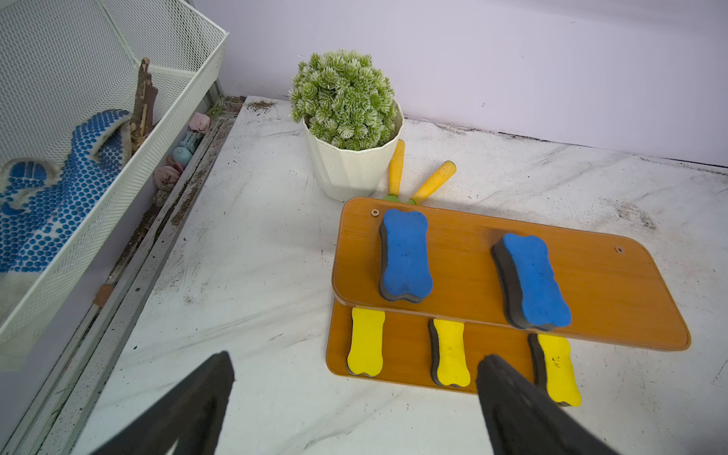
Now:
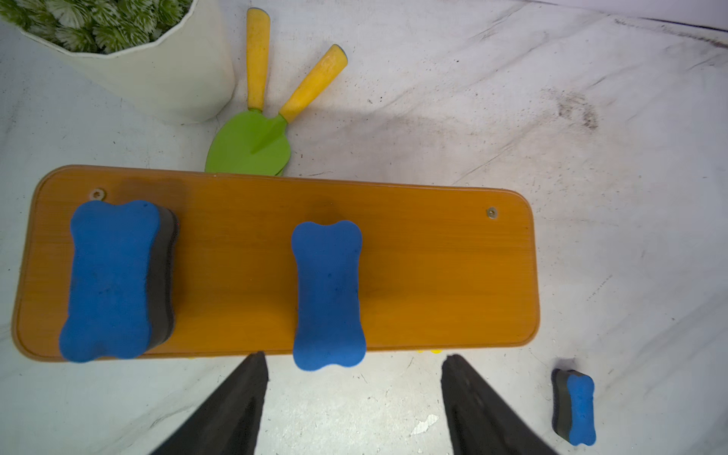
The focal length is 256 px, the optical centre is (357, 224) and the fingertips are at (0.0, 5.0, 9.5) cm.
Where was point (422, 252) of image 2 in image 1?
[578, 270]
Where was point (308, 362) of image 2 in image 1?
[533, 317]
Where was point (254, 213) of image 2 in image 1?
[462, 232]
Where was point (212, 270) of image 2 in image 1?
[443, 262]
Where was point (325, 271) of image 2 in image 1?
[529, 262]
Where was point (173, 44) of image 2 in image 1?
[387, 149]
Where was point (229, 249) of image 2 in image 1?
[451, 250]
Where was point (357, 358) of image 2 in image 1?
[567, 320]
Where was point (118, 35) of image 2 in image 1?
[361, 143]
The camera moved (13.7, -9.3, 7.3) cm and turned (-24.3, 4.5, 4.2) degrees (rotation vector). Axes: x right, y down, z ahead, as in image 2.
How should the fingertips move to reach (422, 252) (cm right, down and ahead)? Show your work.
In image 1: (578, 270)
Lens distortion: small
Corrected for the turn = (578, 270) rotated by (24.3, -4.5, -4.2) degrees = (549, 145)
Shift in x = 549 - 422 = 127 px
Pixels from centre = 549 - 357 = 192 px
Depth = (focal length * move right - pixels from centre * move ahead) / shift = (256 * 13.7 - 192 * 7.3) / 127 = (3507.2 - 1401.6) / 127 = 2105.6 / 127 = 16.6 cm
Right of the camera = (x - centre x) * depth / focal length = (422 - 357) * 16.6 / 256 = 4.2 cm
Down from the camera = (y - centre y) * depth / focal length = (252 - 224) * 16.6 / 256 = 1.8 cm
Offset = (right, down, depth) - fingertips = (4.2, 1.8, 16.6) - (0.0, 5.0, 9.5) = (4.2, -3.2, 7.1) cm
Between the fingers? no
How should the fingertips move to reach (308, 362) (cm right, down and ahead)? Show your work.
In image 1: (533, 317)
Lens distortion: small
Corrected for the turn = (533, 317) rotated by (24.3, -4.5, -4.2) degrees = (499, 192)
Shift in x = 499 - 308 = 191 px
Pixels from centre = 499 - 357 = 142 px
Depth = (focal length * move right - pixels from centre * move ahead) / shift = (256 * 13.7 - 142 * 7.3) / 191 = (3507.2 - 1036.6) / 191 = 2470.6 / 191 = 12.9 cm
Right of the camera ~ -2.5 cm
Down from the camera ~ 6.5 cm
Offset = (right, down, depth) - fingertips = (-2.5, 6.5, 12.9) - (0.0, 5.0, 9.5) = (-2.5, 1.5, 3.4) cm
Between the fingers? no
